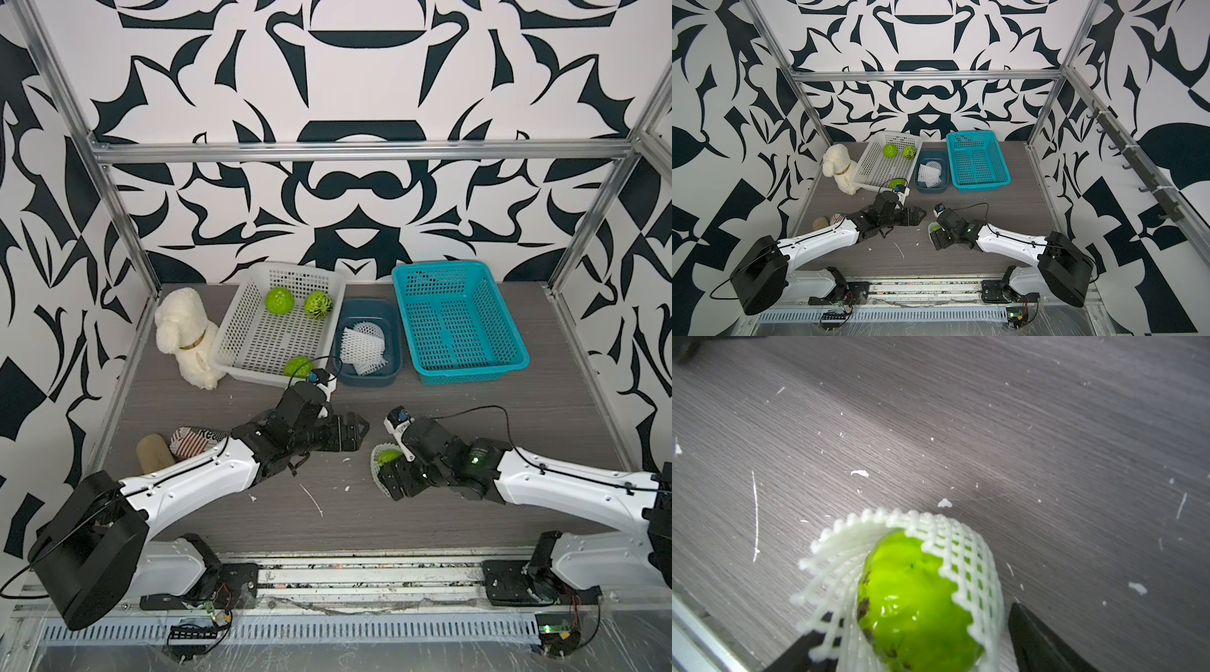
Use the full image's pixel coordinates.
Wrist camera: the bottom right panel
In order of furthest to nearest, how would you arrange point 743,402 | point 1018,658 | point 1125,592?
1. point 743,402
2. point 1125,592
3. point 1018,658

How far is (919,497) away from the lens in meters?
0.147

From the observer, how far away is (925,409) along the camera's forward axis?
0.151 meters

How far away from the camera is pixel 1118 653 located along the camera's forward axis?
4.64 inches

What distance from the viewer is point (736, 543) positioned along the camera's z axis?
0.174m

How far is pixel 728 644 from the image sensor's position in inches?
6.66

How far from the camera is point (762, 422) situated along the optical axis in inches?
7.00

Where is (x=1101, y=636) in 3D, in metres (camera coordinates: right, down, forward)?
(0.109, 0.078, 0.120)

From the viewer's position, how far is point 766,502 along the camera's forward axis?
171 mm

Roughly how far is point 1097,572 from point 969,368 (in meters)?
0.163

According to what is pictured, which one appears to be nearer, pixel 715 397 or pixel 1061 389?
pixel 1061 389

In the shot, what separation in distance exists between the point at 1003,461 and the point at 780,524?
7.69 inches

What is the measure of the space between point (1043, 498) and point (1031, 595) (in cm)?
6.3

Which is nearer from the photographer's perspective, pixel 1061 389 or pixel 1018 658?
pixel 1018 658

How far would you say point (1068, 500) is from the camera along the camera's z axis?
5.06 inches

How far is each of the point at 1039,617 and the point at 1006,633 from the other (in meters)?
0.025

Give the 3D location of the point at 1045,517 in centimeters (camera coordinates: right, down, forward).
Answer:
(7.9, 0.8, 13.0)
